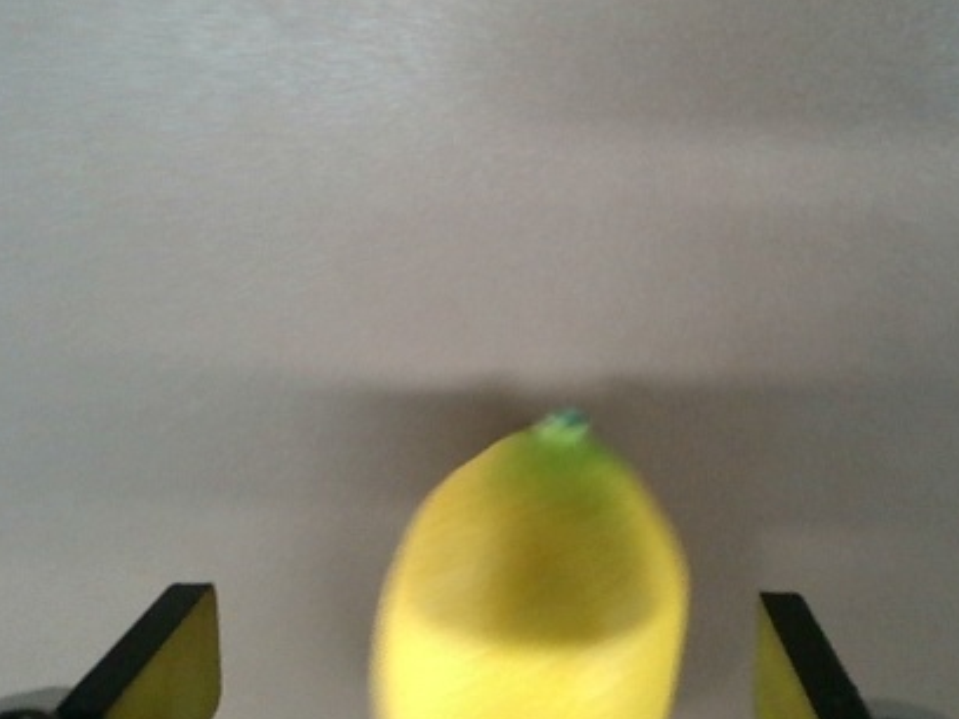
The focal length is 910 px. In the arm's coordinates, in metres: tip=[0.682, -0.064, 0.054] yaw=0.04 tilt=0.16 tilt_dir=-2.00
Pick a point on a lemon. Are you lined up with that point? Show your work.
Lemon: pixel (530, 637)
Where the gripper would land: (488, 636)
Error right in the image ≈ 0.008 m
Error up in the image ≈ 0.003 m
Image right, in the arm's axes = (cos(yaw), sin(yaw)) = (cos(0.04), sin(0.04)) = (0.999, 0.040)
Image up, in the arm's axes = (-sin(yaw), cos(yaw)) = (-0.040, 0.999)
Move = error right × image right + error up × image up = 0.008 × (0.999, 0.040) + 0.003 × (-0.040, 0.999) = (0.008, 0.003) m
New position = tip + move = (0.682, -0.064) + (0.008, 0.003) = (0.690, -0.061) m
Length of the move = √(0.008² + 0.003²) = 0.009 m
Lined up (within 0.02 m)? 0.009 < 0.02, so yes
